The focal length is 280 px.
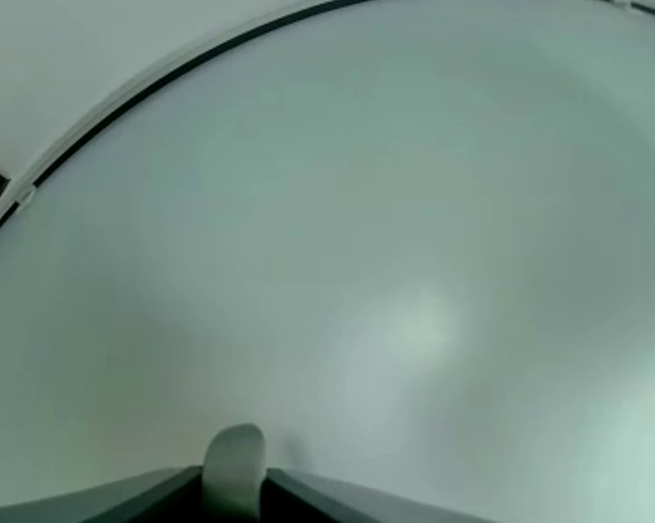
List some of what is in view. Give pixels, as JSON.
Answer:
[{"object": "pale lever", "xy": [231, 461]}]

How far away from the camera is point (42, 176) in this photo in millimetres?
447

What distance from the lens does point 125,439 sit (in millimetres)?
130

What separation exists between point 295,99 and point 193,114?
153mm

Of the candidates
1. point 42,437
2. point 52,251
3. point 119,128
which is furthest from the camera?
point 119,128

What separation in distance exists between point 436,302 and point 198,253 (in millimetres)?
172

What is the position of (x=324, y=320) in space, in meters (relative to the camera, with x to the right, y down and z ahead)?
(-0.001, 0.034, 0.162)

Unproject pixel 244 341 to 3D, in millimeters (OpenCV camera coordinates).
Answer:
(-51, 49, 162)

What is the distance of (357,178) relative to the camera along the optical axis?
0.713 ft

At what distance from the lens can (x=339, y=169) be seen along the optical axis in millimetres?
226

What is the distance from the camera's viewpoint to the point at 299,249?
0.19 meters

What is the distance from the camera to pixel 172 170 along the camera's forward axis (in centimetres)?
28.2

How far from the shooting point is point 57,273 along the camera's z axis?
242mm

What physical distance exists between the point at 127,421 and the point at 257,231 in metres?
0.17

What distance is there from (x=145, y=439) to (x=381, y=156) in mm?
272

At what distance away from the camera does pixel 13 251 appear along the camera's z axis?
32.0 centimetres

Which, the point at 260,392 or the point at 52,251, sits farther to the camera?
the point at 52,251

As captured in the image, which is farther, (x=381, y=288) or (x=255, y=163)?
(x=255, y=163)
